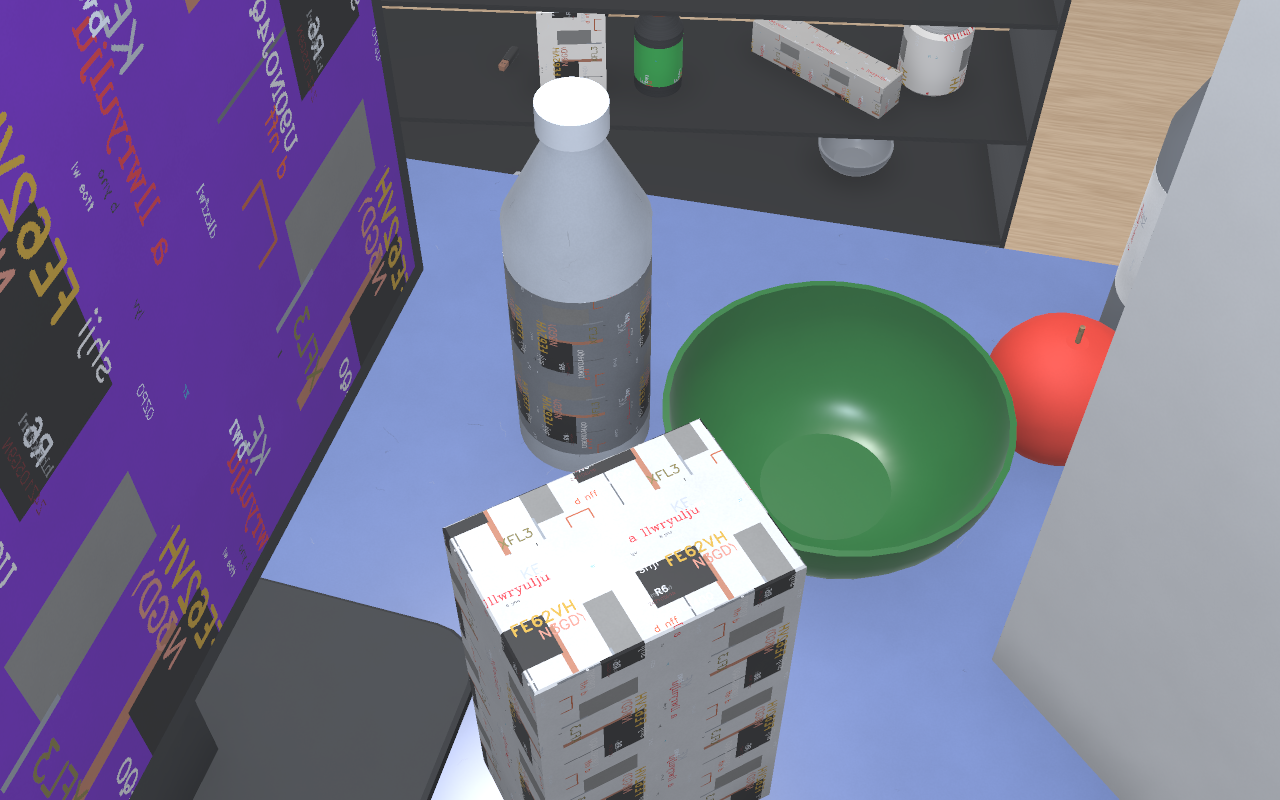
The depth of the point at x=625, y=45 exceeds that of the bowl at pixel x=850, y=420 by 104.2 cm.
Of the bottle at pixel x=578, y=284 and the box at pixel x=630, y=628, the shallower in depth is the box.
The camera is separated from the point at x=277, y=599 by 65.8 cm.
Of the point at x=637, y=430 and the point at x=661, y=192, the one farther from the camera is the point at x=661, y=192.
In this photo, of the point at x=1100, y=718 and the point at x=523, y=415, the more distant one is the point at x=523, y=415.
